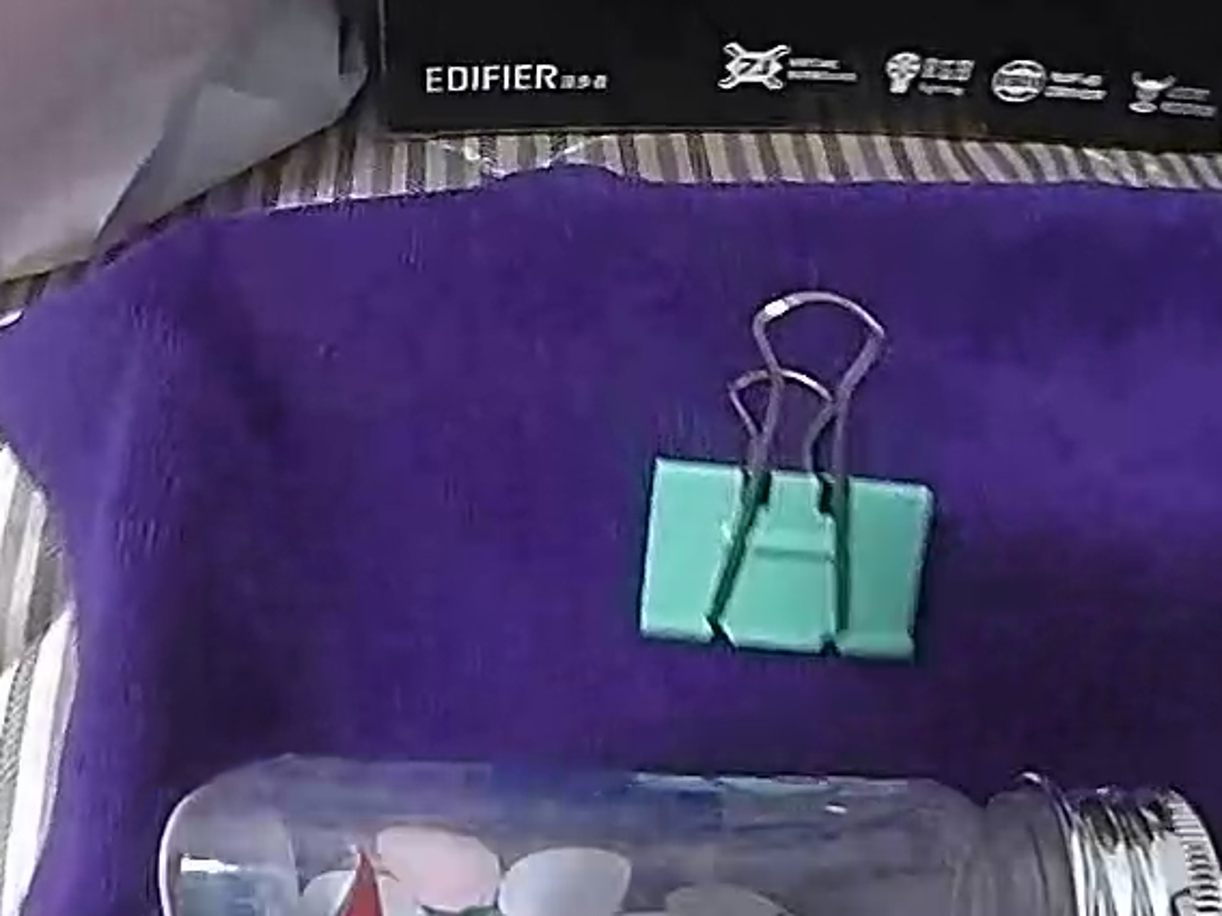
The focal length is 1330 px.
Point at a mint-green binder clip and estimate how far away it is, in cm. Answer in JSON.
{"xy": [764, 557], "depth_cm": 19.6}
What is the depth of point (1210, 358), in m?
0.247
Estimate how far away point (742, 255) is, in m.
0.222
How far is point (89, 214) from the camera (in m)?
0.225
